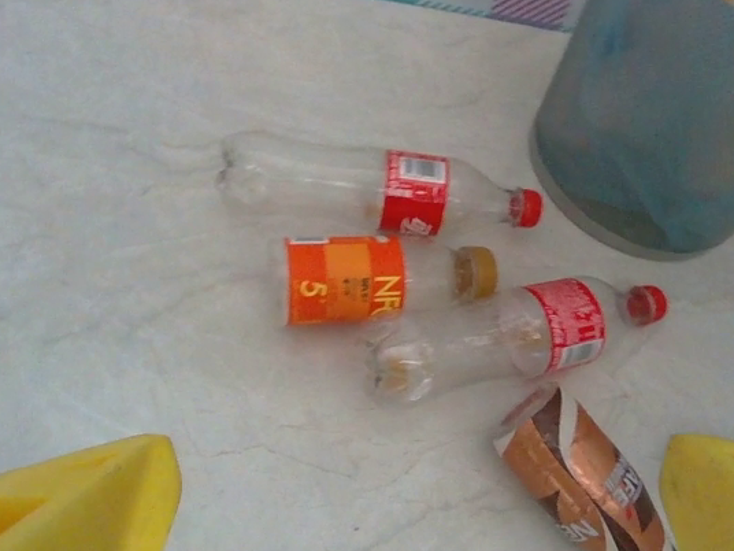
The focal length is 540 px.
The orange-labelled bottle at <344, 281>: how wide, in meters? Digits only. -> 0.051
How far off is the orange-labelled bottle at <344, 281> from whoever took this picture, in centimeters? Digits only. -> 33.8
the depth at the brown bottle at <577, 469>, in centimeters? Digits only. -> 30.8
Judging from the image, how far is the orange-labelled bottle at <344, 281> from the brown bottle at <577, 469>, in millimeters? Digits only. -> 177
